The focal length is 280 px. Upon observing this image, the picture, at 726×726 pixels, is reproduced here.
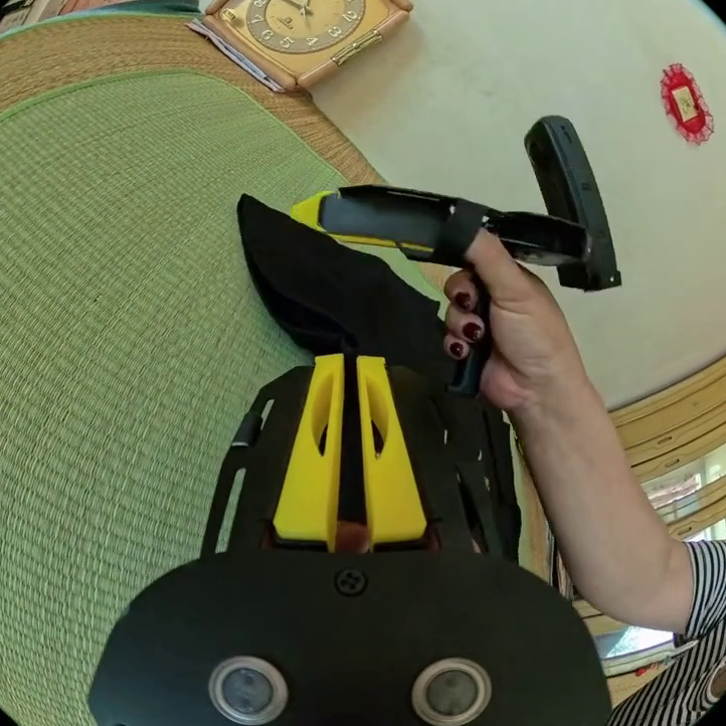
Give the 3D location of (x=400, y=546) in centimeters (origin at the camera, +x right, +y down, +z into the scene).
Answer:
(0.9, 4.4, 6.0)

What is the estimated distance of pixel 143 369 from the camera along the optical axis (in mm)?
127

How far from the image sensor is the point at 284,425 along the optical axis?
0.086 metres

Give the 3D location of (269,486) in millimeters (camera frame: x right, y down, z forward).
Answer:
(-25, 33, 69)

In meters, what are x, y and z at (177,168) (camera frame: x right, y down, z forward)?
(-0.159, -0.171, 0.180)

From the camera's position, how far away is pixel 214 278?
185mm

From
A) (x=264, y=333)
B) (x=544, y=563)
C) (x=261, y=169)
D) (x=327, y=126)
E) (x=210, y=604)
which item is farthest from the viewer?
(x=544, y=563)

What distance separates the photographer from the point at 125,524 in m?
0.089

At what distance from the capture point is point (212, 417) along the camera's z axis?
0.493 feet

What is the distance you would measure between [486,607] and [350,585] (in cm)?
2.8

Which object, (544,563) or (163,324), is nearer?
(163,324)

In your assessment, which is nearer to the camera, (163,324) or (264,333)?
(163,324)

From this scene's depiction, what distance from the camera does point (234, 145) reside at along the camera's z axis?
0.811ft

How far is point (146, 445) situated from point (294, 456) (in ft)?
0.321

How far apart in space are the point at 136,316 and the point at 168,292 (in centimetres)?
2.9

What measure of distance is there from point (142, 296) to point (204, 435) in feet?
0.306

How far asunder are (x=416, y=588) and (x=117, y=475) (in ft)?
0.452

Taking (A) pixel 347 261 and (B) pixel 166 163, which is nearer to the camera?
(B) pixel 166 163

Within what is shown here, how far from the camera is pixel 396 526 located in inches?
2.42

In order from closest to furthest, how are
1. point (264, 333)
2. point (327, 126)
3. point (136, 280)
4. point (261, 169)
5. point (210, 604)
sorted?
1. point (210, 604)
2. point (136, 280)
3. point (264, 333)
4. point (261, 169)
5. point (327, 126)

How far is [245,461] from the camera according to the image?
0.246 ft

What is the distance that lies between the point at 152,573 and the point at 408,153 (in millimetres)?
806

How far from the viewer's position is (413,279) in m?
0.501
